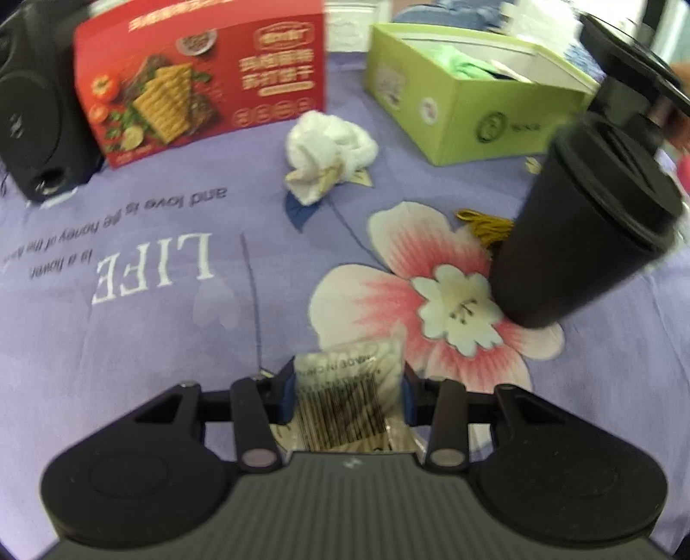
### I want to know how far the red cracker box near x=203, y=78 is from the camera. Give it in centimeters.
Somewhere near 21.1 centimeters.

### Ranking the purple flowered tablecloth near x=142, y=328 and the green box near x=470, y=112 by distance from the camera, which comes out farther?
I think the green box.

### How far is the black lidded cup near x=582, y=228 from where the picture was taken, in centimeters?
11.3 centimeters.

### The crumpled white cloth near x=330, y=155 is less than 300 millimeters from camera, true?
Yes

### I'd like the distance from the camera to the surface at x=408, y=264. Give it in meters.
Looks like 0.201 meters.

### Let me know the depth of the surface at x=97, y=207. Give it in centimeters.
It's 21.0 centimeters away.

